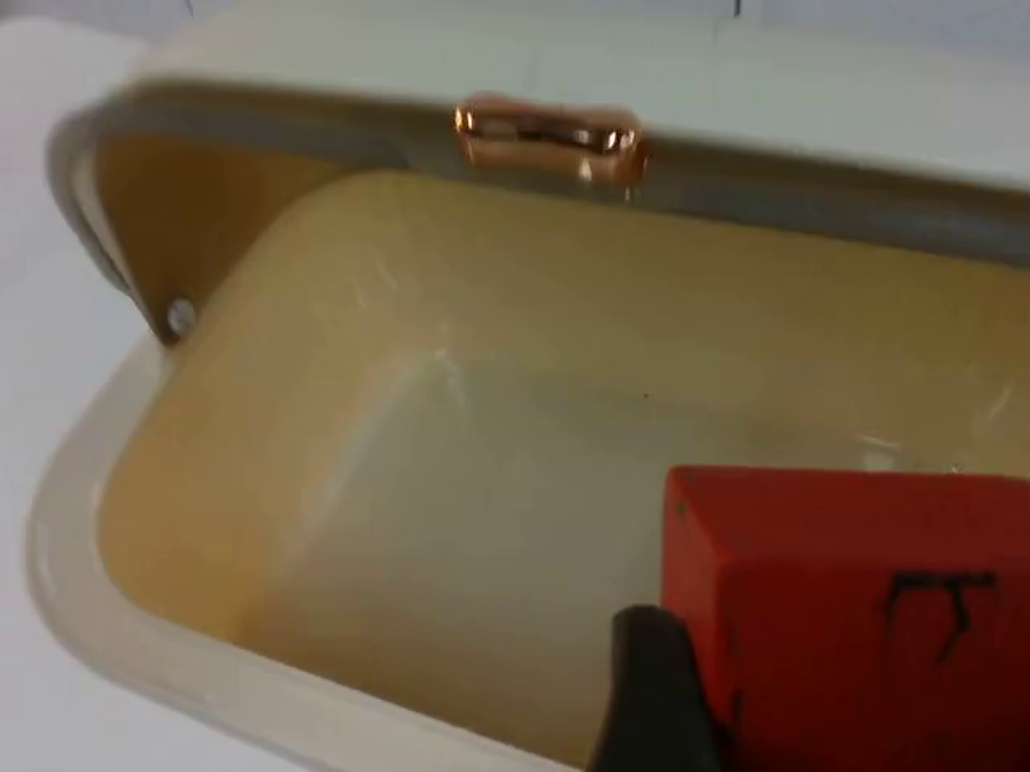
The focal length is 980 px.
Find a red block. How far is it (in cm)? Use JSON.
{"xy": [853, 603], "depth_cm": 9.9}
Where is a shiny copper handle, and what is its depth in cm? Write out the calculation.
Location: (596, 145)
Edges: (546, 171), (554, 106)
Apparent size = √((554 - 546)² + (171 - 106)²) = 65 px
True size ≈ 1.5 cm
Distance = focal length · true size / apparent size = 980 · 1.5 / 65 = 22.6 cm
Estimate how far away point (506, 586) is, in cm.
43.7
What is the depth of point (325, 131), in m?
0.27
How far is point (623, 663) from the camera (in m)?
0.10
